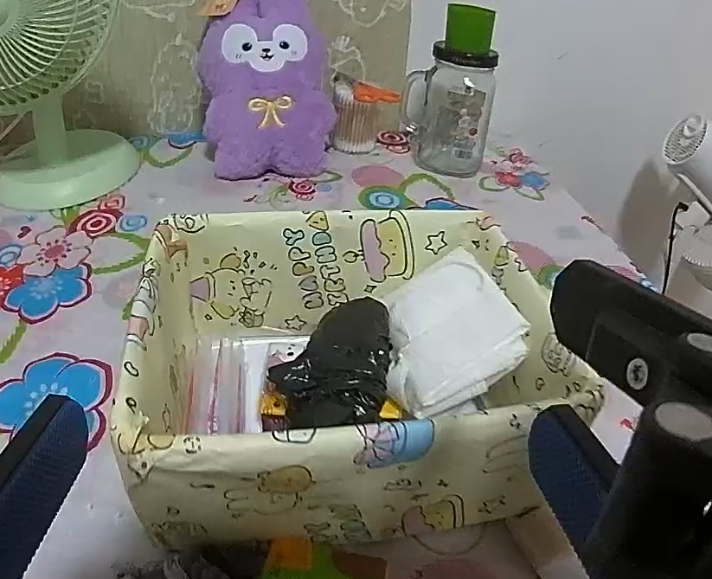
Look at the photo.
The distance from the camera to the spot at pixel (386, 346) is 262 mm.
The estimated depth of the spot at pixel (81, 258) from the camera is 399 mm.
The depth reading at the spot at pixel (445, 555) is 238 mm.
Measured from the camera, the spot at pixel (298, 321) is 325 mm away.
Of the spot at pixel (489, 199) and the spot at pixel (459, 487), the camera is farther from the spot at pixel (489, 199).
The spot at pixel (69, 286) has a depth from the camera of 368 mm.
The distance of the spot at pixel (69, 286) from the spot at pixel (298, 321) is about 190 mm.
